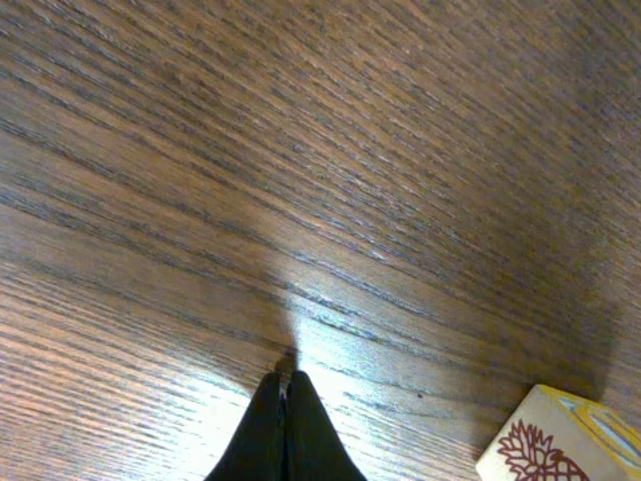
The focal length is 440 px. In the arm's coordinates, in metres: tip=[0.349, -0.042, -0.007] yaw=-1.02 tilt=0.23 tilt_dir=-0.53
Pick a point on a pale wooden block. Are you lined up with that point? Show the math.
Pale wooden block: at (562, 441)
Where the gripper would land: (282, 382)
Offset right in the image ~ 0.068 m
Offset up in the image ~ -0.017 m
Image right, in the arm's axes = (cos(yaw), sin(yaw)) = (cos(-1.02), sin(-1.02)) = (0.523, -0.852)
Image up, in the arm's axes = (-sin(yaw), cos(yaw)) = (0.852, 0.523)
Move = offset right * image right + offset up * image up = 0.068 * (0.523, -0.852) + (-0.017) * (0.852, 0.523) = (0.021, -0.067) m
New position = tip + move = (0.349, -0.042) + (0.021, -0.067) = (0.370, -0.109) m
Length of the move = sqrt(0.021**2 + (-0.067)**2) = 0.070 m
Lined up (within 0.02 m)? 0.070 >= 0.02, so no
